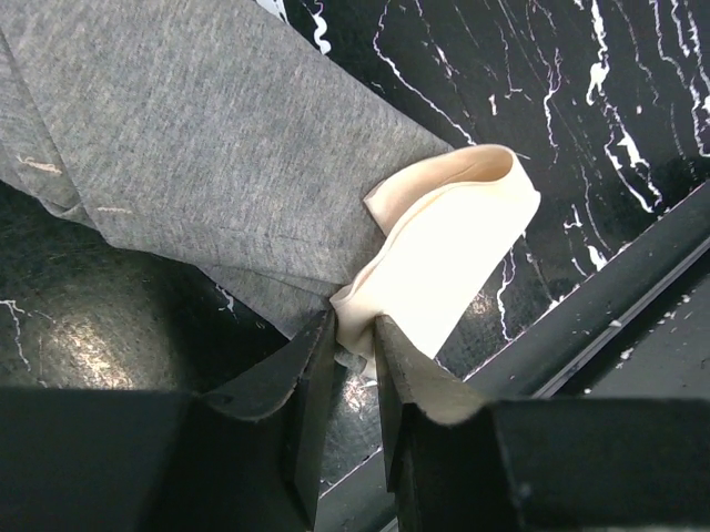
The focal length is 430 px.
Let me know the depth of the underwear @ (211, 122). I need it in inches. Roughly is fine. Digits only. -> 5
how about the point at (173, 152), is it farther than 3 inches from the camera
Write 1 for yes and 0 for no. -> 1
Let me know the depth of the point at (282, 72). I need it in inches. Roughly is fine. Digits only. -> 5
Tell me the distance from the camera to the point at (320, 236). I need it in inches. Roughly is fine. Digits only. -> 6
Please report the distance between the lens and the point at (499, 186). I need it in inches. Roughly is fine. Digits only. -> 5
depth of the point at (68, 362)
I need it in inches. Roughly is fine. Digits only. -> 5
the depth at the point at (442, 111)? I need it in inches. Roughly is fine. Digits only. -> 7
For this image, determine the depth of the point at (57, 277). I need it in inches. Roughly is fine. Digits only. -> 5
